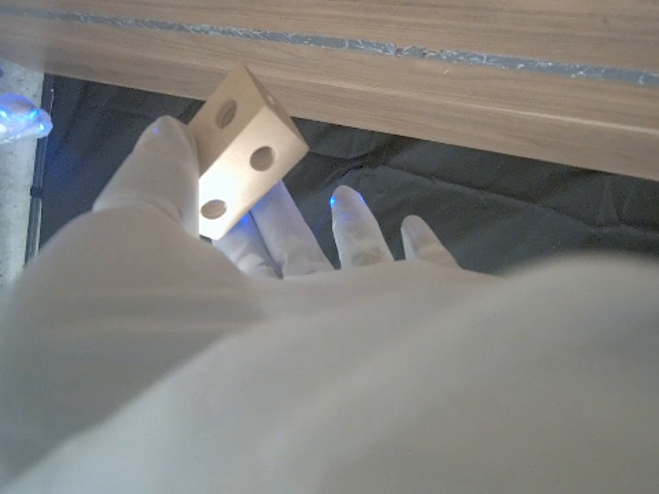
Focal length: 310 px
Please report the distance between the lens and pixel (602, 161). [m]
0.445
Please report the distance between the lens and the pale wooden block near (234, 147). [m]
0.105
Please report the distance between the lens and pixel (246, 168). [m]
0.111
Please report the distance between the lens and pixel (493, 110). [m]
0.364
